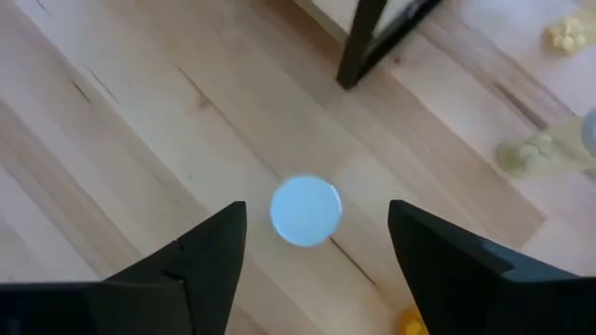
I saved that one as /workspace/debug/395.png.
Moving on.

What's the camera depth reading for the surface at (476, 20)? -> 182 millimeters
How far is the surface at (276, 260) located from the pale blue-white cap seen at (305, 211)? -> 70 millimeters
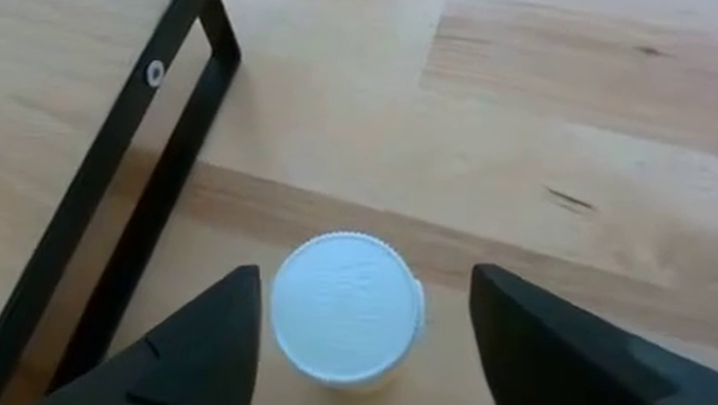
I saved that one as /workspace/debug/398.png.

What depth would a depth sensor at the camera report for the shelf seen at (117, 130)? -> 137 millimeters
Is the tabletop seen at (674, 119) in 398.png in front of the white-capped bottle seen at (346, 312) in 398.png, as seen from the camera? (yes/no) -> no
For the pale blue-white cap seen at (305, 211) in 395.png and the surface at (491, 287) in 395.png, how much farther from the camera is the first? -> 52 millimeters
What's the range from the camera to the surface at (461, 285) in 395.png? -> 72 millimeters
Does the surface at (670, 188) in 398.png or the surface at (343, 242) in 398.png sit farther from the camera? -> the surface at (670, 188) in 398.png
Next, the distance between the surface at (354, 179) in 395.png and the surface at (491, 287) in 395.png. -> 114 millimeters
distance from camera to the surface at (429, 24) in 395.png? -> 183 millimeters
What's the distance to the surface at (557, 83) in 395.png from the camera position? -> 174 millimeters
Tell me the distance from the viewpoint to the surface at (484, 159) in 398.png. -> 172 millimeters
